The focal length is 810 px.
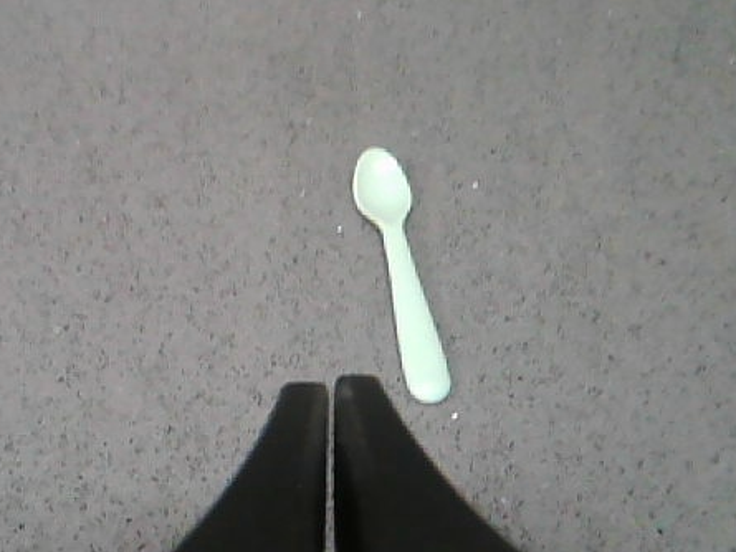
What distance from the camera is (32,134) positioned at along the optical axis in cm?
48.6

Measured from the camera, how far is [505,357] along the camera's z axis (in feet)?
1.389

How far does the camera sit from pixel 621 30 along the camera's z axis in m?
0.572

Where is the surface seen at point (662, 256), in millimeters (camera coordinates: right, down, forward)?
(163, -11, 465)

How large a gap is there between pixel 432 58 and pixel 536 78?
69 mm

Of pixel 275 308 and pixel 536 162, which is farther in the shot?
pixel 536 162

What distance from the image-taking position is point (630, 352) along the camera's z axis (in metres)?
0.430

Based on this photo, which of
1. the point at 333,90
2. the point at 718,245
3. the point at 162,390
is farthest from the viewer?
the point at 333,90

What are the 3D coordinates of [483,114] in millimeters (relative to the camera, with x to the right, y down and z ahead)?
(73, -102, 518)

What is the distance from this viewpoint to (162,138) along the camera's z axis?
490 mm

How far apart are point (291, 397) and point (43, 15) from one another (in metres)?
0.519

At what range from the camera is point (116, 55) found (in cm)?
52.7

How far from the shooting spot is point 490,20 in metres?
0.570

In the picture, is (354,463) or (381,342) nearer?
(354,463)

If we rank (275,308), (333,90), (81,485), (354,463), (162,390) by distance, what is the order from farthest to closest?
(333,90)
(275,308)
(162,390)
(81,485)
(354,463)

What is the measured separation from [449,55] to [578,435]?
270mm

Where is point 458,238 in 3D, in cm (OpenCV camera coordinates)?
(5.1, -2.1, 46.3)

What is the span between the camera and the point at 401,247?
1.456ft

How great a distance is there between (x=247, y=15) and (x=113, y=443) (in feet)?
1.031

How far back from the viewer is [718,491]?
39.3cm

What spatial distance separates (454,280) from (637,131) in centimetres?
16.8

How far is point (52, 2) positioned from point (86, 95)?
0.322 ft

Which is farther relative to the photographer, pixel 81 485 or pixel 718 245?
pixel 718 245
